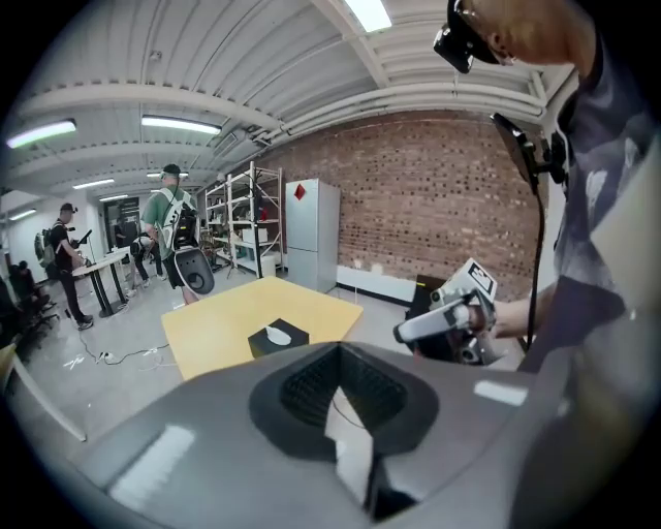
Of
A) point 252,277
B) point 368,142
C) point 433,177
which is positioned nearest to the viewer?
point 433,177

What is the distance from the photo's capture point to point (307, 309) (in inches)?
24.08

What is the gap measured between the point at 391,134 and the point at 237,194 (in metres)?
3.871

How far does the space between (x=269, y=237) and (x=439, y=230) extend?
300.8 cm

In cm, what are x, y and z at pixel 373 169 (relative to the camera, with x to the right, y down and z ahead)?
(51.0, -122.1, 180.7)

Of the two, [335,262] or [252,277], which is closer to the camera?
[335,262]

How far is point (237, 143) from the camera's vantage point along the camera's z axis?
2.353 metres

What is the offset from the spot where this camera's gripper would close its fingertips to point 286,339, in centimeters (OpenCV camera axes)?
(-12.1, 12.6, 23.2)

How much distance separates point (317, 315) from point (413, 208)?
67.57 inches

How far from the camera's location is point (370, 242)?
2.070m

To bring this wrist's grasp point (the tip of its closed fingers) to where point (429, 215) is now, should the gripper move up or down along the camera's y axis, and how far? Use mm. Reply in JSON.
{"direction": "up", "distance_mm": 617}

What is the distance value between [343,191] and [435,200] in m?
1.213

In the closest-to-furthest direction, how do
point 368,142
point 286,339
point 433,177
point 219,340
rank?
point 286,339
point 219,340
point 433,177
point 368,142

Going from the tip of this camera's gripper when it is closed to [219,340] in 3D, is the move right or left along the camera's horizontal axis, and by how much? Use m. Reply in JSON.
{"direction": "left", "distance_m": 0.365}

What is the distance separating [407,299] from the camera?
1931 mm

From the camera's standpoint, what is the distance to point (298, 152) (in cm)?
234.9

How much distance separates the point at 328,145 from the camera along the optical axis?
2036 mm

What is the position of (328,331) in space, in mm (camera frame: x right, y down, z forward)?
(-16, 223, 494)

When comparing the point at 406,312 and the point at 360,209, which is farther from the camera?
the point at 360,209

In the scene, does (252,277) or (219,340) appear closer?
(219,340)

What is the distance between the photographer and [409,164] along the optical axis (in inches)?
61.56

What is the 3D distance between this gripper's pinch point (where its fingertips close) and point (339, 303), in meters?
0.577

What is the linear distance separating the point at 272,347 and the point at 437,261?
1.922 m

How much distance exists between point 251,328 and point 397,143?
2.285m

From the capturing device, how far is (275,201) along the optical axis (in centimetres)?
279.4

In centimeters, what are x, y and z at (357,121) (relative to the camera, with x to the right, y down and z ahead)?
(33.6, -200.6, 172.1)

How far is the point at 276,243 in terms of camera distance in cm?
300.7
